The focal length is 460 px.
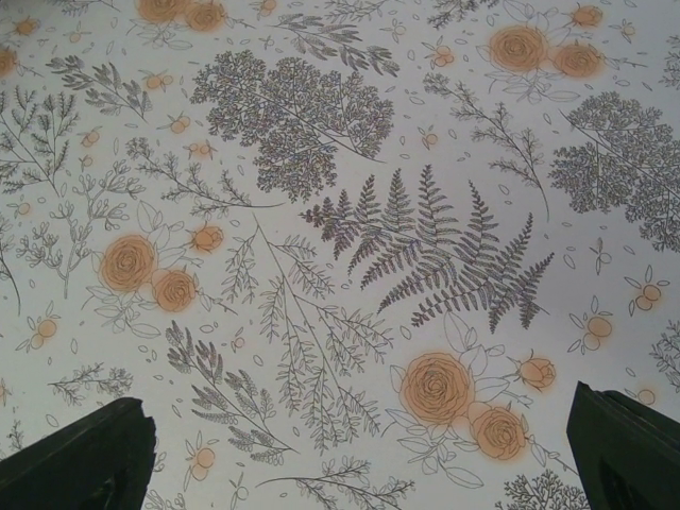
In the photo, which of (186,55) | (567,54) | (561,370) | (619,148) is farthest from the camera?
(186,55)

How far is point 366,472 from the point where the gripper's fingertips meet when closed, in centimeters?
17.6

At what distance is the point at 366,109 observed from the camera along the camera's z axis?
12.50 inches

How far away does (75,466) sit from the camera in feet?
0.242

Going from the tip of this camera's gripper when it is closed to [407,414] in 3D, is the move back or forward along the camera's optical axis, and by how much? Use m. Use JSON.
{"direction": "forward", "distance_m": 0.160}

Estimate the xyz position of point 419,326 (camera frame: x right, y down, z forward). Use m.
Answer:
(0.047, 0.042, 0.268)

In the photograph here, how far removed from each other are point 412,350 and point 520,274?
3.10 inches

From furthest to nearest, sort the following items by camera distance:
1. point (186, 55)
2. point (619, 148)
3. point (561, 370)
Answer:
point (186, 55), point (619, 148), point (561, 370)

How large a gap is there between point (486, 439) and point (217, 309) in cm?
17.6

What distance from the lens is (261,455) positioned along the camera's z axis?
26.0cm

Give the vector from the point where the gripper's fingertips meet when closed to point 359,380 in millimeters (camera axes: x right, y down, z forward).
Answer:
(5, 38, 169)

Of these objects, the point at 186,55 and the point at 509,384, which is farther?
the point at 186,55

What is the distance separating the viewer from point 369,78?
1.066ft

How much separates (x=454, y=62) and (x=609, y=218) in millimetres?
149

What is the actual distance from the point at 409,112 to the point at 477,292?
13.3 cm

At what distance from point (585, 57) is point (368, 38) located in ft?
0.502

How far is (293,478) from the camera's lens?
0.832 feet

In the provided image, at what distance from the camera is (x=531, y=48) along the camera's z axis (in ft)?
1.027

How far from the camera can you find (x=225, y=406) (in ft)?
0.891

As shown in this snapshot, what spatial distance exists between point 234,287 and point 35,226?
0.157 m

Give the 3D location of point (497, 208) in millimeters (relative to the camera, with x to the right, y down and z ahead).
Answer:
(99, -29, 282)

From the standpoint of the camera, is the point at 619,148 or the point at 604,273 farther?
the point at 619,148

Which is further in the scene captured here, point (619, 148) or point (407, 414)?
point (619, 148)

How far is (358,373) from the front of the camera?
26.5 centimetres

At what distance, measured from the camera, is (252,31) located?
0.353 meters

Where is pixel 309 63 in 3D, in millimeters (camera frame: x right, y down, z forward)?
(-22, -140, 336)

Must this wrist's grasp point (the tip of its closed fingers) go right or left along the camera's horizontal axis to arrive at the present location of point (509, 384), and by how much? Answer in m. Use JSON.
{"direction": "right", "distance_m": 0.089}
